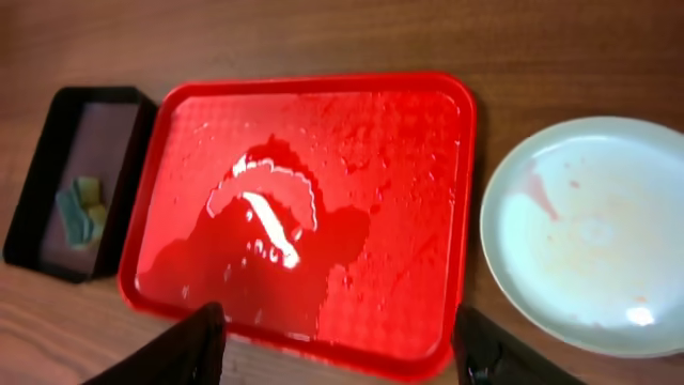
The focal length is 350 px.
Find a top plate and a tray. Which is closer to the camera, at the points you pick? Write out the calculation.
Top plate: pixel (593, 235), depth ≈ 28.6 cm
Tray: pixel (320, 203), depth ≈ 37.9 cm
Comparison: 28.6 < 37.9
Closer to the camera: top plate
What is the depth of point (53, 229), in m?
0.50
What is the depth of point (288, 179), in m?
0.40
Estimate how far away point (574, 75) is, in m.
0.33
